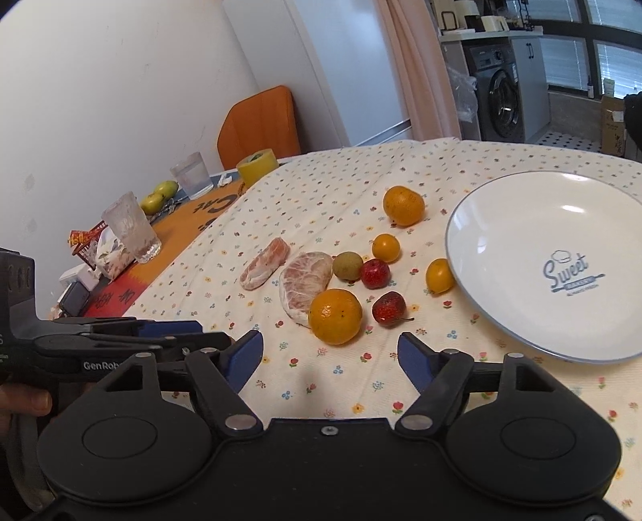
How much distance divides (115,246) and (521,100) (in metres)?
2.275

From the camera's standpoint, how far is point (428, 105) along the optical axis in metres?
1.054

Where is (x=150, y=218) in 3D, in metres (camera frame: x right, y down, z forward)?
(-0.503, -0.130, 0.728)

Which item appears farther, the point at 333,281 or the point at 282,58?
the point at 282,58

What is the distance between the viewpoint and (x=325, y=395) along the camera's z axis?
0.628 ft

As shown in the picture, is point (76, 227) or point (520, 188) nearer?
point (520, 188)

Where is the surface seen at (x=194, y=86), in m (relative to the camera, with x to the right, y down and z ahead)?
(-0.611, -0.807, 1.076)

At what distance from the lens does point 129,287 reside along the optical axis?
44.8 cm

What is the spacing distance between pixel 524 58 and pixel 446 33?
86.8cm

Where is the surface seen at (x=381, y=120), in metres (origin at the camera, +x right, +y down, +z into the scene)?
(0.199, -0.552, 1.042)

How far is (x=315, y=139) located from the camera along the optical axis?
1.127 m

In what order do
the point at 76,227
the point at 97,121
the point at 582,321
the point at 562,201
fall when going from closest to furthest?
the point at 582,321 → the point at 562,201 → the point at 97,121 → the point at 76,227

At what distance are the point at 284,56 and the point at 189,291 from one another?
100.5 cm

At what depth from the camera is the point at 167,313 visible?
0.334 meters

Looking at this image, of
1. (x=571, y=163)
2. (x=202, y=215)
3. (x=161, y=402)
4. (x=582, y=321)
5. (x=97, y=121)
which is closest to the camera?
(x=161, y=402)

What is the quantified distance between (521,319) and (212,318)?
284 millimetres

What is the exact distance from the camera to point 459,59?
1.136 meters

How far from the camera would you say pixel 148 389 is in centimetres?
6.2

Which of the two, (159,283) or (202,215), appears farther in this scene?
(202,215)

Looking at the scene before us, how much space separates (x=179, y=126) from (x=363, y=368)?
4.410ft

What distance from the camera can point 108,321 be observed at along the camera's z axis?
20.5 cm

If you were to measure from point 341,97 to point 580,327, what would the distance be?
993 mm

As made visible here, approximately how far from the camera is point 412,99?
1046 mm
